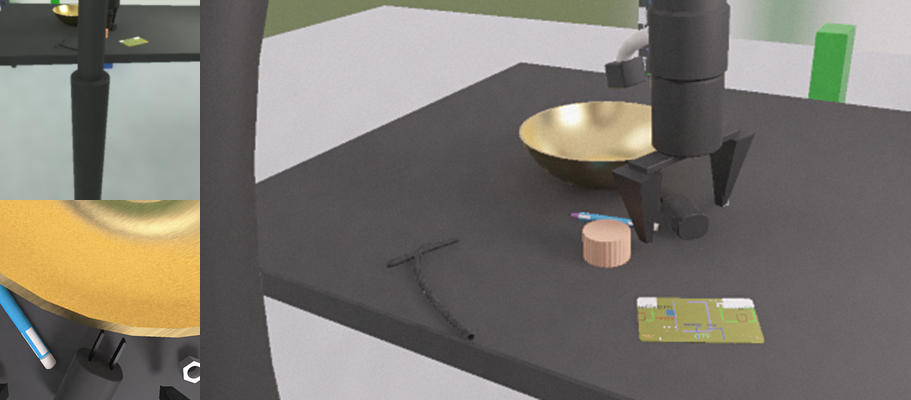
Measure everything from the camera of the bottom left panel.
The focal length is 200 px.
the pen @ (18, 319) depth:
4.3 inches
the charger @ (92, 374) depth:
3.9 inches
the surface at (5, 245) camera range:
2.7 inches
